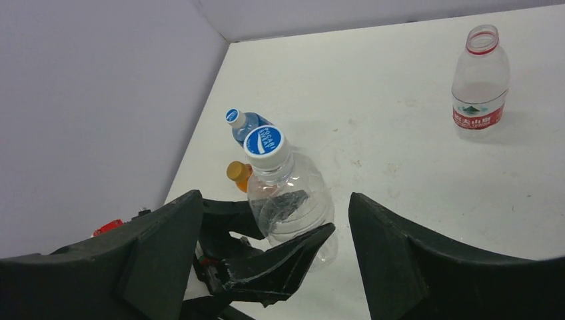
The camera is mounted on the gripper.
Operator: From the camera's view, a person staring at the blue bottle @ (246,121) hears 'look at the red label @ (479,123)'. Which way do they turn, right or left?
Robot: Right
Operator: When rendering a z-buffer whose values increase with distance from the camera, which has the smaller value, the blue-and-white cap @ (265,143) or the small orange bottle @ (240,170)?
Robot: The blue-and-white cap
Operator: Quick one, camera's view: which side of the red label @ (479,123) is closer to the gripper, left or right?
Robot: Left
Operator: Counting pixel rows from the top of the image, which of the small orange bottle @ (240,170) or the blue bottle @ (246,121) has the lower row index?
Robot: The blue bottle
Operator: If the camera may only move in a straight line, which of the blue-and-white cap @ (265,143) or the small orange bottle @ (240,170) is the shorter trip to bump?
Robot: The blue-and-white cap
